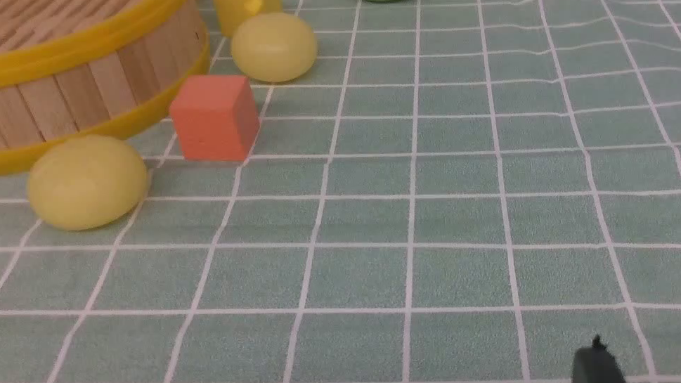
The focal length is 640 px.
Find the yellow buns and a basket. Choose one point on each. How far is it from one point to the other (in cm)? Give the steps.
Yellow buns: at (87, 181), depth ≈ 31.6 cm
Basket: at (57, 67), depth ≈ 34.6 cm
Difference across the image ≈ 7.2 cm
Depth difference = 34.6 - 31.6 = 3.0 cm
Total distance = √(difference across the image² + depth difference²) = √(7.2² + 3.0²) = 7.8 cm
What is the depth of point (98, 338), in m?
0.282
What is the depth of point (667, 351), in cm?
25.0
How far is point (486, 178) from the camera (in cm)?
33.3
